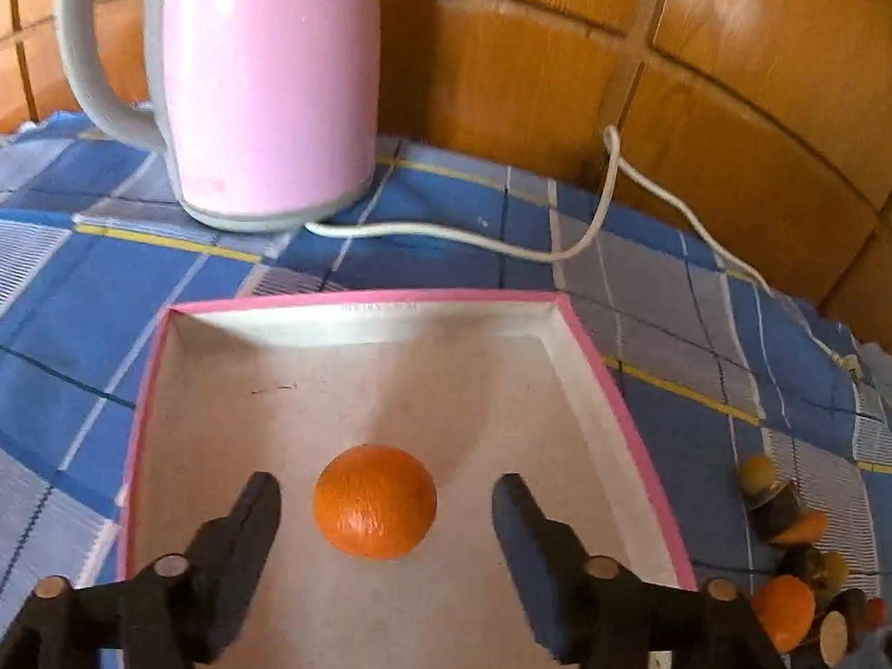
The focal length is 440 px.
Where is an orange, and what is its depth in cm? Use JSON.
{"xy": [374, 502], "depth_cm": 12.1}
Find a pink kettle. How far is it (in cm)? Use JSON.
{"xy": [275, 42], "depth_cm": 16.8}
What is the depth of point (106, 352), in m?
0.187
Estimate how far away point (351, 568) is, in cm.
13.8
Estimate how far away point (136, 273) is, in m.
0.223
